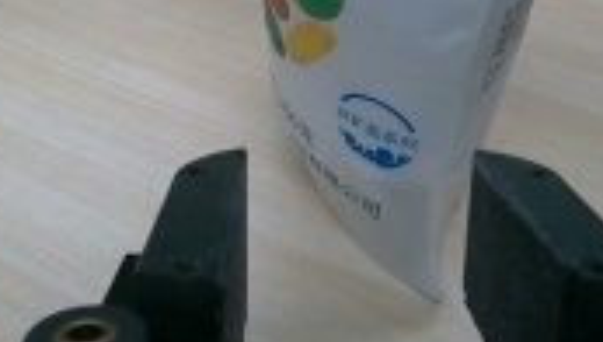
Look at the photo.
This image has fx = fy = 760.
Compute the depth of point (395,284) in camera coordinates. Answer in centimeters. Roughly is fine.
18

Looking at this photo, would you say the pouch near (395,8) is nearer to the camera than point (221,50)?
yes

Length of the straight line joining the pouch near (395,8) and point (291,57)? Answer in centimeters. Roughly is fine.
4

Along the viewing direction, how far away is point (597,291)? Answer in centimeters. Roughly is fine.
7

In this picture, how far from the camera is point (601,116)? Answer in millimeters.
216

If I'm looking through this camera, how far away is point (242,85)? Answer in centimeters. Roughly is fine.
22

